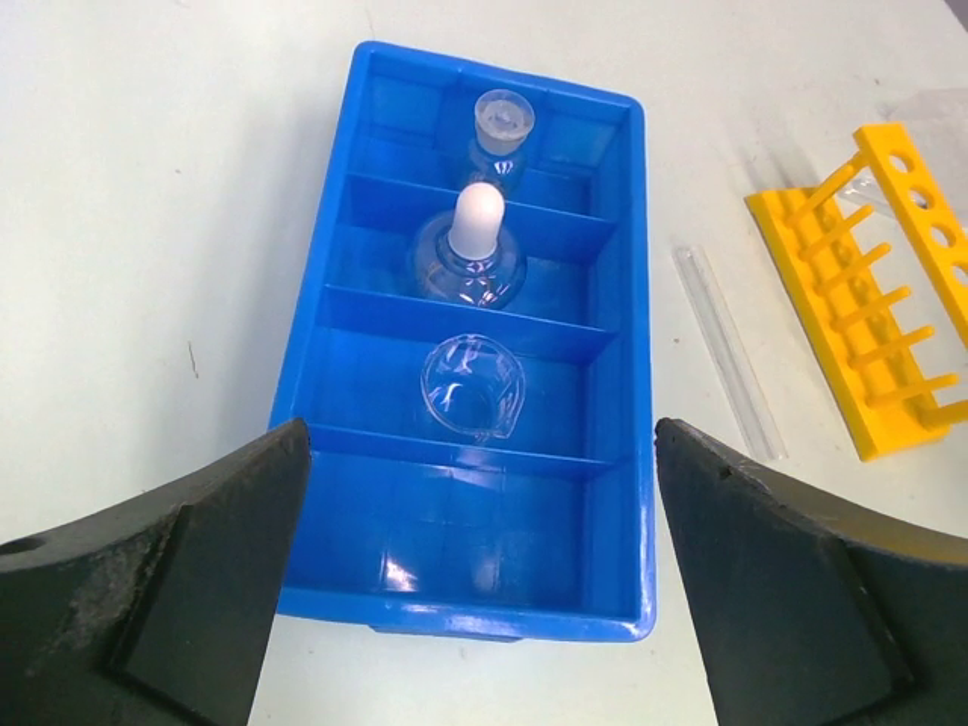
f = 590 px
> Can you tell me the distance from the gripper's fingers to the yellow holed plastic tube rack at pixel (893,412)?
The yellow holed plastic tube rack at pixel (893,412) is 43 centimetres away.
> Tell me whether the blue tray at pixel (519,537) sits left of the fingers. Answer yes or no.
No.
> Quick one: depth of the blue tray at pixel (519,537)?
Estimated at 37 centimetres.
